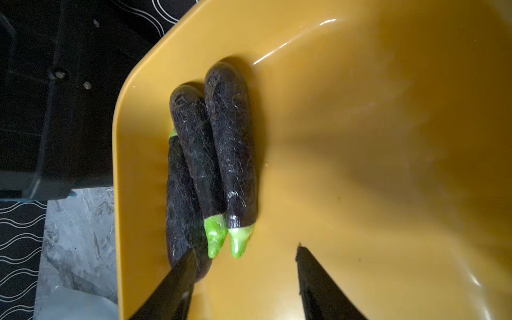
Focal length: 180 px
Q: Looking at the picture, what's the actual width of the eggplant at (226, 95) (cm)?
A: About 2.8 centimeters across.
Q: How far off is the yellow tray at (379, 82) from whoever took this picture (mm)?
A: Its depth is about 122 millimeters.
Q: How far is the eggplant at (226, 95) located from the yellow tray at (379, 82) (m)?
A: Close to 0.108 meters.
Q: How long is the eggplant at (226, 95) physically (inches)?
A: I'd put the eggplant at (226, 95) at 5.2 inches.
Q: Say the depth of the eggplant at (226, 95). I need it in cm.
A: The eggplant at (226, 95) sits about 13.7 centimeters away.
